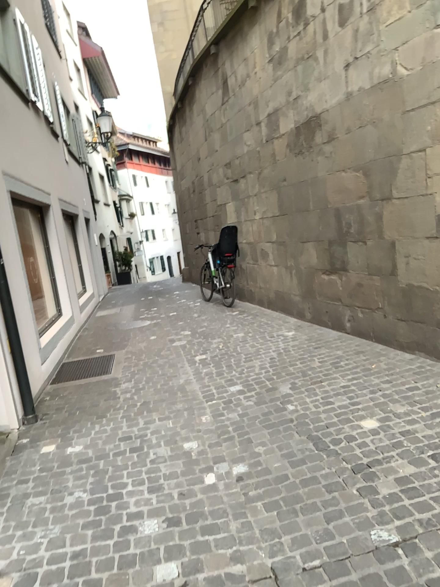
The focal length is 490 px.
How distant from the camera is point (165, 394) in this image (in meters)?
4.39

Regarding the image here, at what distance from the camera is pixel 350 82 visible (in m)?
4.68

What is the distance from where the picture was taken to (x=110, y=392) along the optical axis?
4.66m

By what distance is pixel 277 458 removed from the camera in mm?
2961

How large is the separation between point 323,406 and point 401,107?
2.45 m

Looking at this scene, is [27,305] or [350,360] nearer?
[350,360]

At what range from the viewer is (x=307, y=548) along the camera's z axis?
7.16 feet

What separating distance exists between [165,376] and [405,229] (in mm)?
2650

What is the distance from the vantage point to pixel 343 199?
4.83 meters

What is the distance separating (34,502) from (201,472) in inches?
38.1

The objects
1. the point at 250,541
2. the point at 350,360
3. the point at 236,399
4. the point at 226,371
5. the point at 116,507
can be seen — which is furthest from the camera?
the point at 226,371

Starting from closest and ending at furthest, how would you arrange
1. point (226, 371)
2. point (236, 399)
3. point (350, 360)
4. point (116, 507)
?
point (116, 507) → point (236, 399) → point (350, 360) → point (226, 371)

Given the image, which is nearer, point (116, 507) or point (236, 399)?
point (116, 507)

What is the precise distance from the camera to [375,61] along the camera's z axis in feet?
14.0

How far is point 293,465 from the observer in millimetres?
2850

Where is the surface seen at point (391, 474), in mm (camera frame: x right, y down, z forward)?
(898, 960, 2584)

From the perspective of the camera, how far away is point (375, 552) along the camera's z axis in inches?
81.8

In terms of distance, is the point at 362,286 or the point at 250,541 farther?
the point at 362,286

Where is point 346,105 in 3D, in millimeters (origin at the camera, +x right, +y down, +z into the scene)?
(1211, -1802, 4762)

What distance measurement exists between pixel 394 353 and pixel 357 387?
0.86 m

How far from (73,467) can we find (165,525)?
3.22 ft

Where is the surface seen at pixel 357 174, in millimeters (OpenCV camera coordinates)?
(1274, -1095, 4590)

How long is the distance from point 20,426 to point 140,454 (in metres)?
1.34
